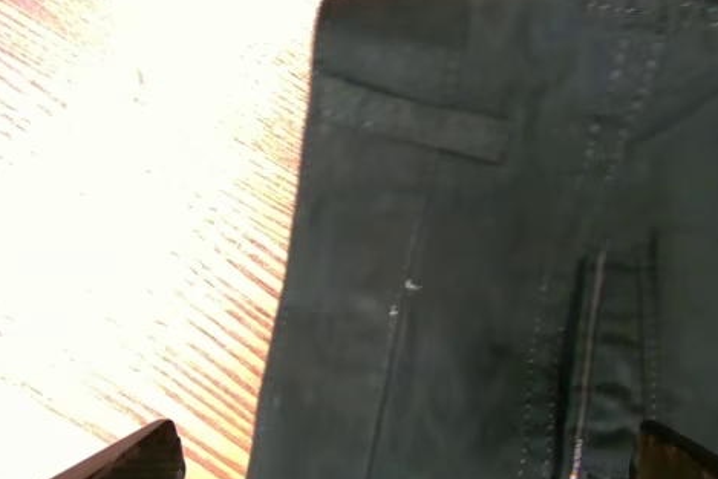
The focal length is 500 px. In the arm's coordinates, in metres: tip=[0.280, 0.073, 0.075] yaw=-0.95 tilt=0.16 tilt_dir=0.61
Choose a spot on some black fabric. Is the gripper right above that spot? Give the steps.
Black fabric: at (596, 259)
Spot straight below the gripper: (408, 292)
Offset right in the picture: about 0.067 m
Offset up in the picture: about 0.013 m
Picture right, in the arm's axes = (cos(yaw), sin(yaw)) = (cos(-0.95), sin(-0.95)) = (0.582, -0.813)
Picture up, in the arm's axes = (-sin(yaw), cos(yaw)) = (0.813, 0.582)
Move = offset right * picture right + offset up * picture up = 0.067 * (0.582, -0.813) + 0.013 * (0.813, 0.582) = (0.050, -0.047) m
Target = tip + move = (0.280, 0.073) + (0.050, -0.047) = (0.330, 0.026) m
Distance to move = sqrt(0.050^2 + (-0.047)^2) = 0.069 m
Lined up (within 0.02 m)? 0.069 >= 0.02, so no
